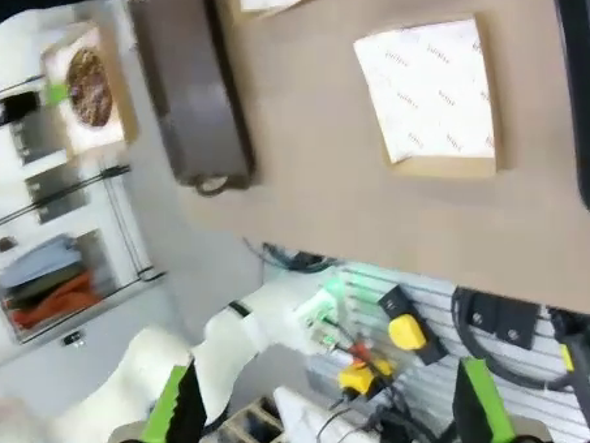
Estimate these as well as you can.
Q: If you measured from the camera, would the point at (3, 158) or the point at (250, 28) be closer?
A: the point at (250, 28)
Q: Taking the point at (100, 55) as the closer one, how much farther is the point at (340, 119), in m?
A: approximately 0.110 m
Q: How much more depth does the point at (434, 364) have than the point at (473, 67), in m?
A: approximately 0.405 m
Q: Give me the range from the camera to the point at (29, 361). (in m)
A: approximately 3.532 m
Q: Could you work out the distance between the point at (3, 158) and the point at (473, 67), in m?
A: approximately 4.030 m
